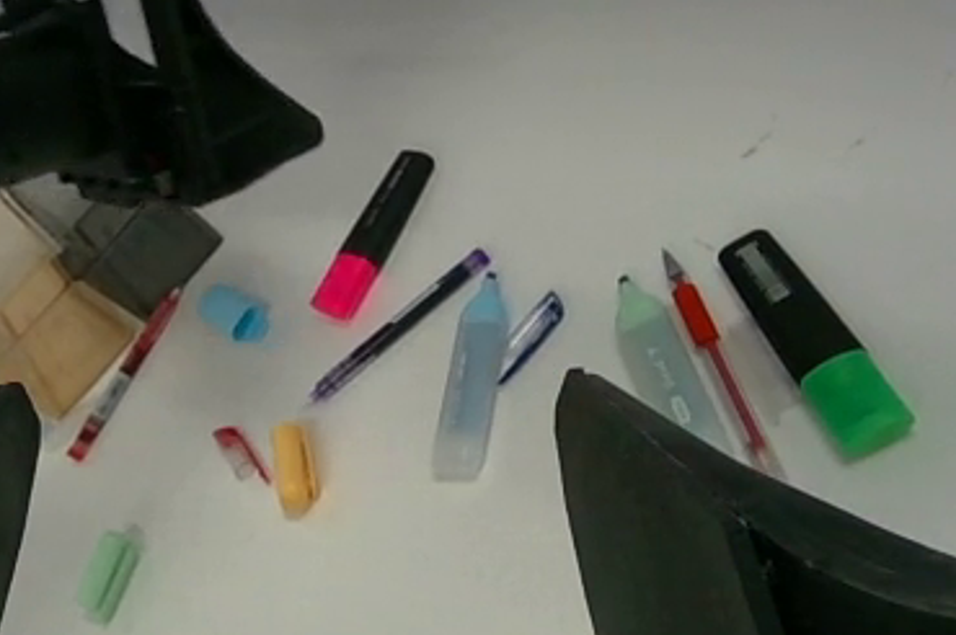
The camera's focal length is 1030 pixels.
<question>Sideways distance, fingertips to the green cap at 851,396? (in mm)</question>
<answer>right: 191 millimetres</answer>
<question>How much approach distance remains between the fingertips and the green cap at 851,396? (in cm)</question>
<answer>~11.5 centimetres</answer>
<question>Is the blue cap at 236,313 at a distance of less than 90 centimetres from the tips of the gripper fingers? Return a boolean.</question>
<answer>true</answer>
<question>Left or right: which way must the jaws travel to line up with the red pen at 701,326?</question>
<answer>right</answer>
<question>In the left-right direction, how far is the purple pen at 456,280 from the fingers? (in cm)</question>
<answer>right: 6.9 centimetres</answer>
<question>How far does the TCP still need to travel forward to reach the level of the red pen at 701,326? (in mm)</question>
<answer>~168 millimetres</answer>
